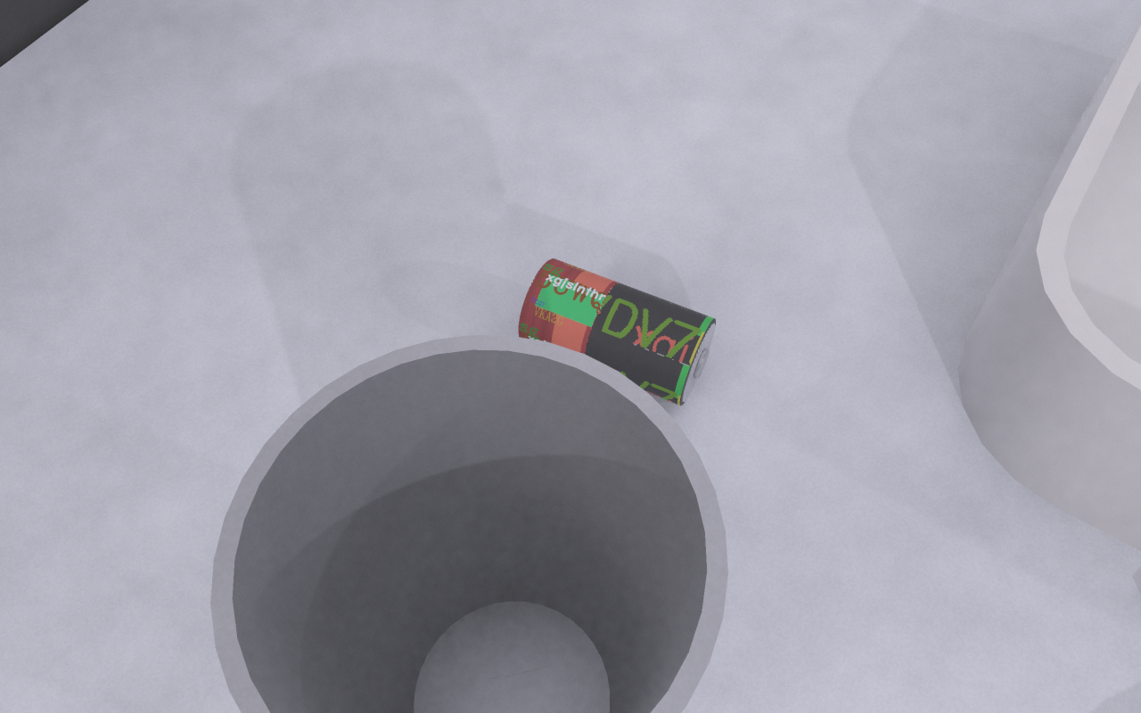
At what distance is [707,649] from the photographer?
123 millimetres

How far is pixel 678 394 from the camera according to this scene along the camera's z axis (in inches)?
9.58

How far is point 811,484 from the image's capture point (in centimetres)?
24.5

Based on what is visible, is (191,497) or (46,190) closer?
(191,497)

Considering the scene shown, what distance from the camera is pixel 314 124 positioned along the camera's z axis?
32.2 centimetres

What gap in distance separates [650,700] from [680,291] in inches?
6.30

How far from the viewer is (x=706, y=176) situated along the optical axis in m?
0.307

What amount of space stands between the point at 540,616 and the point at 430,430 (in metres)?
0.078

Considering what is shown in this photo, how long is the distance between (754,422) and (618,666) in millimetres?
85

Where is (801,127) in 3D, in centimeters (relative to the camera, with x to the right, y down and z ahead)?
(8.2, -8.1, 32.0)

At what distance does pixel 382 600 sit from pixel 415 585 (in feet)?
0.037

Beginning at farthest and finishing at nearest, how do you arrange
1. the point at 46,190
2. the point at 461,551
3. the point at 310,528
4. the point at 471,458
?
the point at 46,190 > the point at 461,551 > the point at 471,458 > the point at 310,528

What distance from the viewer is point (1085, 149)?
0.779 feet

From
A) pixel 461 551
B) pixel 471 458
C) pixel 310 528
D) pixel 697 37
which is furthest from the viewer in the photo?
pixel 697 37

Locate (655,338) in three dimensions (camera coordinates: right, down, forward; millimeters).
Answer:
(23, -5, 241)

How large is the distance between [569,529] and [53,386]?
17.0 cm

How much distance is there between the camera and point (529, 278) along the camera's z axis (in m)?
0.284

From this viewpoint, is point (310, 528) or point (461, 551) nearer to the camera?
point (310, 528)

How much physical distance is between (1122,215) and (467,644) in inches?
9.64

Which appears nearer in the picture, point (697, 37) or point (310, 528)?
point (310, 528)

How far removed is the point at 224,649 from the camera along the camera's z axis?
0.404 ft

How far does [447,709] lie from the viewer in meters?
0.210

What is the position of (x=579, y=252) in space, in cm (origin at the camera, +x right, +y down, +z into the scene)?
(0.3, -3.3, 28.9)
